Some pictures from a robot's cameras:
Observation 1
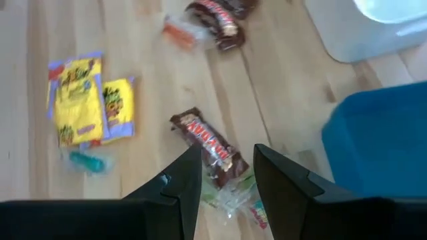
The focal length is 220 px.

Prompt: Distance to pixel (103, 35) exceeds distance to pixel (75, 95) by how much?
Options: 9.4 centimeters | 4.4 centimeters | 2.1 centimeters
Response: 4.4 centimeters

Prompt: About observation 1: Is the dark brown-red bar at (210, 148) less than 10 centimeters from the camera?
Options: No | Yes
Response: No

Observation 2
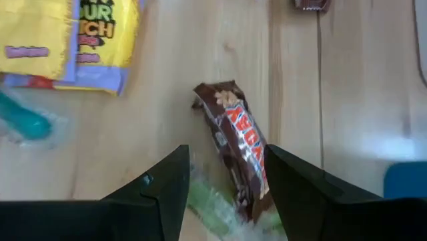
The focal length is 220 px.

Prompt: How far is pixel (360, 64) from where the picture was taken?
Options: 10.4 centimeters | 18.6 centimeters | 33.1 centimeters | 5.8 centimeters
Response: 18.6 centimeters

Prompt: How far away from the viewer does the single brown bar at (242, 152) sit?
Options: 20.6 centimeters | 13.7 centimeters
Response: 13.7 centimeters

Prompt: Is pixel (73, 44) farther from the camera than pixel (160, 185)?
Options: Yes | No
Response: Yes

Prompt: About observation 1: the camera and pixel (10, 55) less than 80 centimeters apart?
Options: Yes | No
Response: Yes

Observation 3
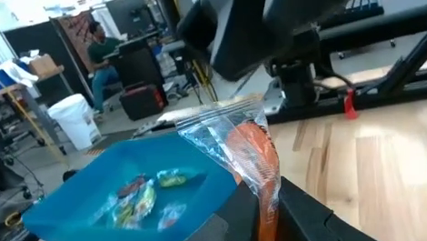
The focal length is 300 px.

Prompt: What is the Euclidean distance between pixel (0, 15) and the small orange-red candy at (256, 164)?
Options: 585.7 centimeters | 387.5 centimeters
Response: 585.7 centimeters

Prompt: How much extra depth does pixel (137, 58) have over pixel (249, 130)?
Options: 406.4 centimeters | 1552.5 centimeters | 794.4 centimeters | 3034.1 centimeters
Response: 406.4 centimeters

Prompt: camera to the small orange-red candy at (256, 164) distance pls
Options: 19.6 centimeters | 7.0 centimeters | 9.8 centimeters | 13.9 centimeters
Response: 9.8 centimeters

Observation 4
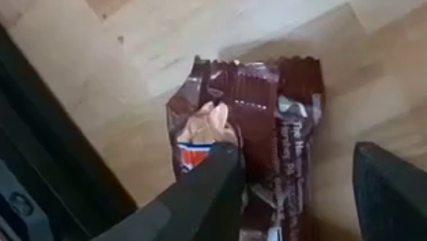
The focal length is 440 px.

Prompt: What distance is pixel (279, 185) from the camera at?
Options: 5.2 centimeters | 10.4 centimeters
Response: 10.4 centimeters

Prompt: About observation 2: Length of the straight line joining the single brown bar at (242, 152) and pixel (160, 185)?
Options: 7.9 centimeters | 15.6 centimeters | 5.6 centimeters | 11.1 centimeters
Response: 7.9 centimeters

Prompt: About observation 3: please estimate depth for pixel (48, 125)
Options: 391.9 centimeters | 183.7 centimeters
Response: 391.9 centimeters

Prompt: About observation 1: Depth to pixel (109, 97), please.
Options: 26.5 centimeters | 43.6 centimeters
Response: 26.5 centimeters

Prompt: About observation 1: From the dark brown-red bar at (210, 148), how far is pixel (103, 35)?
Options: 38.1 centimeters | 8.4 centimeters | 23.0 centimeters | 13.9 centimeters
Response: 23.0 centimeters

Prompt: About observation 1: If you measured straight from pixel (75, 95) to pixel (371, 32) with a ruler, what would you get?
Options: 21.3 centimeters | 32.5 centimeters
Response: 32.5 centimeters

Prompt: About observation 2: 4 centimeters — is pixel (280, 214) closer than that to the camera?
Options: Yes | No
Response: No

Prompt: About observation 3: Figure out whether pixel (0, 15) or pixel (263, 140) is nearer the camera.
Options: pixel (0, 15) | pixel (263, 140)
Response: pixel (263, 140)

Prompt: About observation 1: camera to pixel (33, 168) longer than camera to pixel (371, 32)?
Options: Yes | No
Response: Yes

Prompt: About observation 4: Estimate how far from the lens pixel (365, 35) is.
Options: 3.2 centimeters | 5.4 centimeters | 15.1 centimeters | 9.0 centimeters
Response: 9.0 centimeters

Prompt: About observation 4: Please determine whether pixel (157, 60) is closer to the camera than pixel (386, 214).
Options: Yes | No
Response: No

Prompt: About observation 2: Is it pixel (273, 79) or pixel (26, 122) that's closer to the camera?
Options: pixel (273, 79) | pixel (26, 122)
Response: pixel (26, 122)

